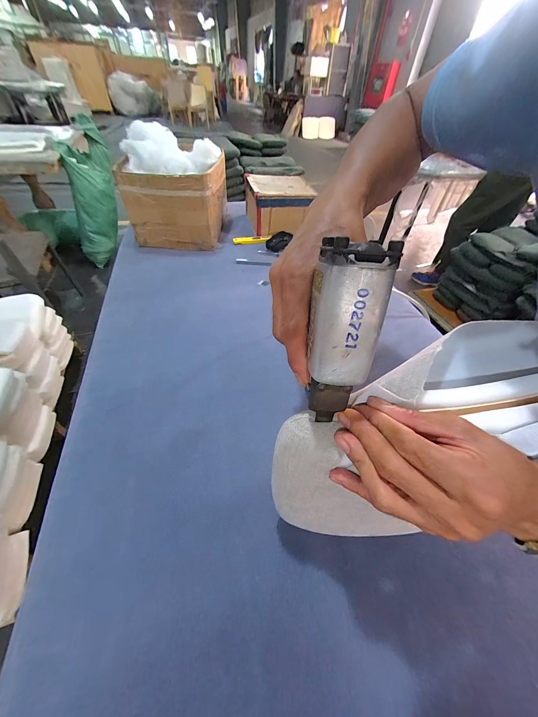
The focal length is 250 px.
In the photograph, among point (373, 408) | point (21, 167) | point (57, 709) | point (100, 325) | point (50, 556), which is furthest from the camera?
point (21, 167)

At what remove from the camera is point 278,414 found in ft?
1.389

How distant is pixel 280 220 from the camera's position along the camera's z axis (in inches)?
32.59

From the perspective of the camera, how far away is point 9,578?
63.5 centimetres

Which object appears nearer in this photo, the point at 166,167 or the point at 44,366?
the point at 166,167

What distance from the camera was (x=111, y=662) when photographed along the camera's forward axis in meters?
0.245

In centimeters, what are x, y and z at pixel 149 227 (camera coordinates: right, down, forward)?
(-34.9, -38.2, 74.4)

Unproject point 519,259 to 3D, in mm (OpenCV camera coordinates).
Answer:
(1204, -474, 1222)

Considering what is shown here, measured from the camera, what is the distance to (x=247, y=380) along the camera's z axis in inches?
18.48

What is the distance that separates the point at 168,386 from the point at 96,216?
218.0cm

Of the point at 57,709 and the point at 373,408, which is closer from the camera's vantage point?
the point at 373,408

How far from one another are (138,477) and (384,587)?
0.333 m

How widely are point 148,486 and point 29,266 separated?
168.1cm

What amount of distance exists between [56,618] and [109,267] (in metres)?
2.551

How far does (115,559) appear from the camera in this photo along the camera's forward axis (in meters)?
0.294

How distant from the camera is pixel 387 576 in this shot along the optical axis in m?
0.295

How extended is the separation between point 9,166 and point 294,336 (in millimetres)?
2302

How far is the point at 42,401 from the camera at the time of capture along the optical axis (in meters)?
1.002

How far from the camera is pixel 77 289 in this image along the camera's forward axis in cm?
187.3

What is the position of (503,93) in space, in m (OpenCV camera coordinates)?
(0.181, -0.205, 0.196)

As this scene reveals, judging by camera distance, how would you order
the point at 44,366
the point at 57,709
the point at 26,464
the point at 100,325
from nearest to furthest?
the point at 57,709
the point at 100,325
the point at 26,464
the point at 44,366

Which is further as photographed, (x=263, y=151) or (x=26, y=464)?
(x=263, y=151)

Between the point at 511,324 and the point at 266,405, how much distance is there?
0.332 meters
